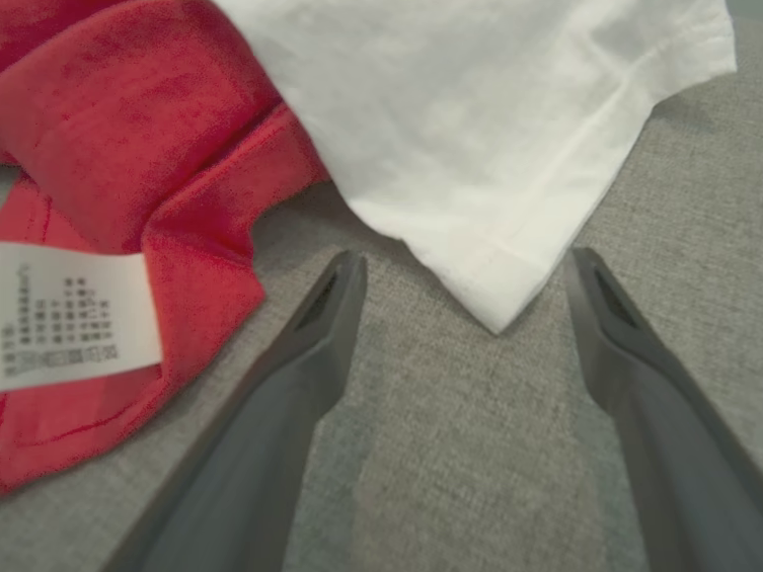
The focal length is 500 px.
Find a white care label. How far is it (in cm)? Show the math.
Pixel: (68, 318)
Edge pixels: (68, 250), (75, 381)
Span in the image = sqrt((75 - 68)^2 + (381 - 250)^2) = 131 px
Physical span: about 2.6 cm
Distance = focal length * physical span / span in the image = 500 * 2.6 / 131 = 9.9 cm
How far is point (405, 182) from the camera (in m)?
0.13
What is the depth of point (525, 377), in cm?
11.2
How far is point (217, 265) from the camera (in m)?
0.12
